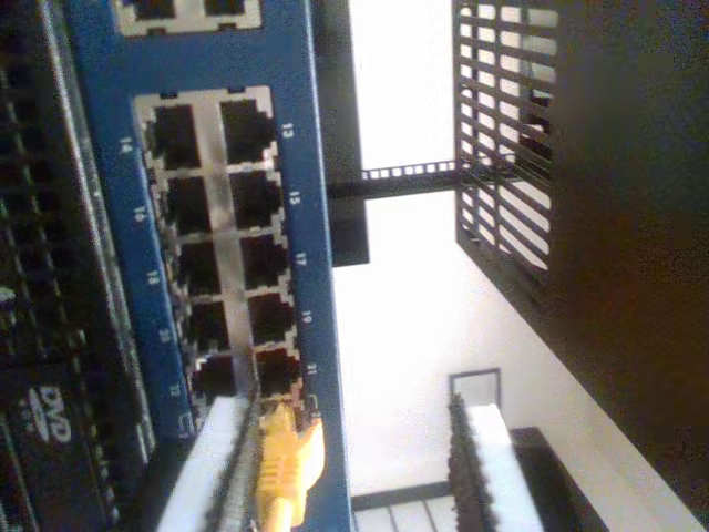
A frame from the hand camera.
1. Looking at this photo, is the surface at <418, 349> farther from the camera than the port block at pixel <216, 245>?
yes
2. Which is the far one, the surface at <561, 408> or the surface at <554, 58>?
Looks like the surface at <561, 408>.
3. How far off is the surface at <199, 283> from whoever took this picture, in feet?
About 0.5 ft.
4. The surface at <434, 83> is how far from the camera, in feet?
That's 7.6 ft.
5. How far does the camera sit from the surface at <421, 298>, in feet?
12.7 ft.
